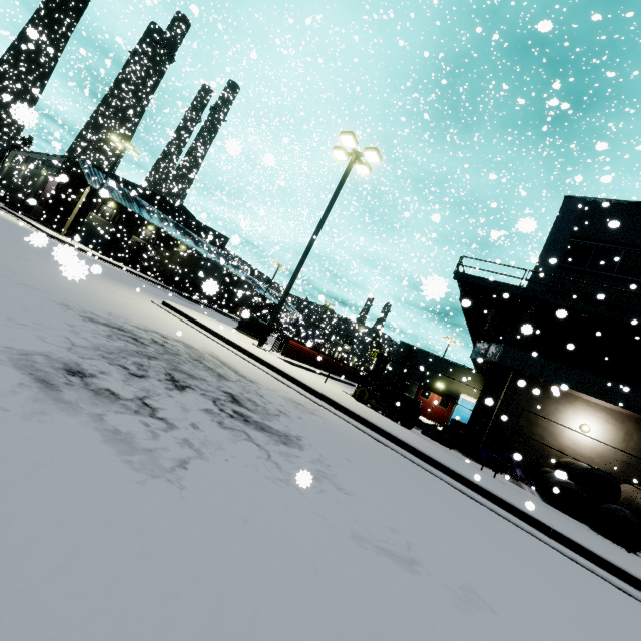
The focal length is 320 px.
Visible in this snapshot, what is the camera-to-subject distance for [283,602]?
178 centimetres

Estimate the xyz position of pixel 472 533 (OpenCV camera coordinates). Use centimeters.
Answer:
(207, 290, 437)

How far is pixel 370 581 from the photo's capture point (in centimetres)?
229

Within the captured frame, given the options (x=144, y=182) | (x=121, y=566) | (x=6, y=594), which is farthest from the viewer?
(x=144, y=182)

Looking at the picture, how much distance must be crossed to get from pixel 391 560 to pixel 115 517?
217 cm

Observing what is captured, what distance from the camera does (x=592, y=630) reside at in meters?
3.24

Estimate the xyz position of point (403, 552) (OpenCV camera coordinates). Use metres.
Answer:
(0.76, 2.12, 2.93)

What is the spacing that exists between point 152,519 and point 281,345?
42.9ft

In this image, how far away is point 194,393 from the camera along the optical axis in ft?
14.9

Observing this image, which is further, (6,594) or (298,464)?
(298,464)

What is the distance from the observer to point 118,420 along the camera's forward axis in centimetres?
281

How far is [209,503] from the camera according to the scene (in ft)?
7.52

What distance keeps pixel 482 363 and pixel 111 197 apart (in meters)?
35.8

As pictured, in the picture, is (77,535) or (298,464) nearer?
(77,535)

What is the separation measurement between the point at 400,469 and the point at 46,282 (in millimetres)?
8484

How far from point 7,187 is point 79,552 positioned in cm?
6251

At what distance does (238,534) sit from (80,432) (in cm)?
139

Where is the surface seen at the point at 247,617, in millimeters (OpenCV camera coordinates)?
(-356, 1455, 1570)

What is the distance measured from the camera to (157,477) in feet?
7.52

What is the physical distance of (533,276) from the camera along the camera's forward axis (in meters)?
17.6

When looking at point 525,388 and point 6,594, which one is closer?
point 6,594

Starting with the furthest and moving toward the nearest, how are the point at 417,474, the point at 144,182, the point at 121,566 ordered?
1. the point at 144,182
2. the point at 417,474
3. the point at 121,566

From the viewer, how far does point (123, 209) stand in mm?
38094
